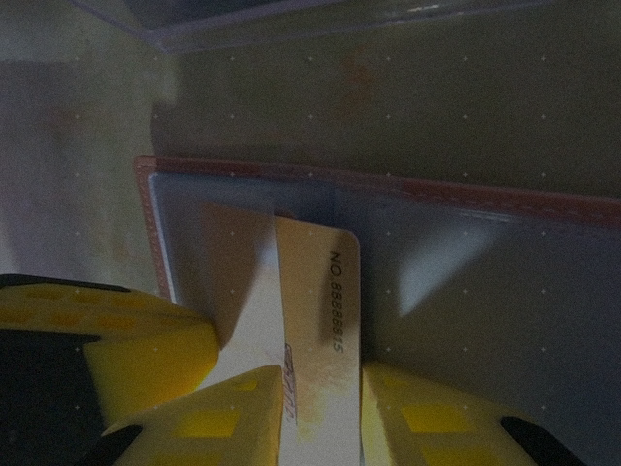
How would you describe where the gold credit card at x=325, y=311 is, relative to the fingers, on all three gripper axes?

Right: 0.0 in / up: 0.8 in / forward: 0.0 in

